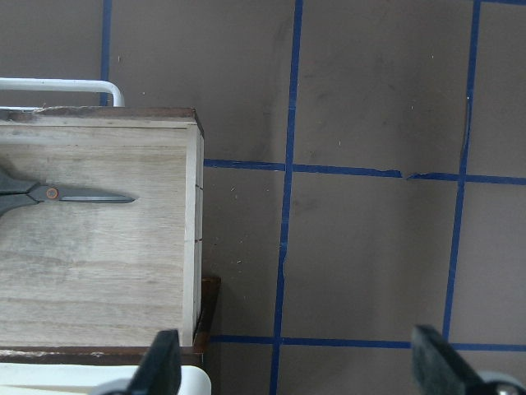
Tell me whether the hand should shift up or down, as the wrist camera sees it, to point at the handle at column 8, row 84.
up
What lateral offset separates the handle at column 8, row 84 from the gripper's fingertips, in m? Round it. Number only. Count left as positive.
+0.26
Along the tool's pointing axis, how far past the tip is the handle at column 8, row 84, in m? Round it. Number only.
0.21
